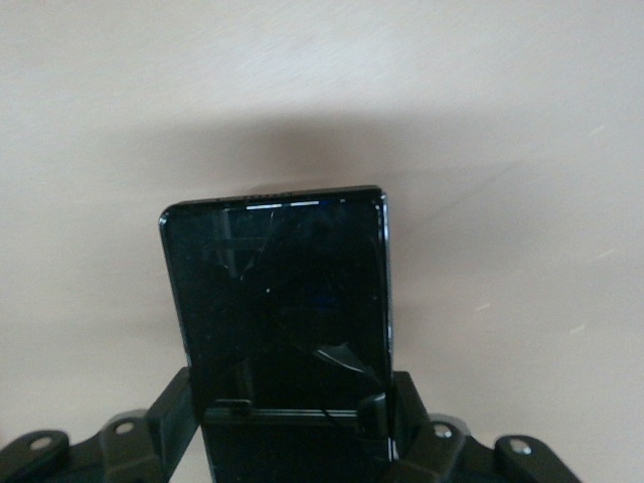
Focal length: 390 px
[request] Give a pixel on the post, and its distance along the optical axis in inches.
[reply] There isn't a post in this view.
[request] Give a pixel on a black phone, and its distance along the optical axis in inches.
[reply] x=277, y=292, 4.8 in
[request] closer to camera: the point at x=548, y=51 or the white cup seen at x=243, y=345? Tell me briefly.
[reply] I can't see the white cup here.
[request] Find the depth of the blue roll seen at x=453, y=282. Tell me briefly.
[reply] I don't see a blue roll.
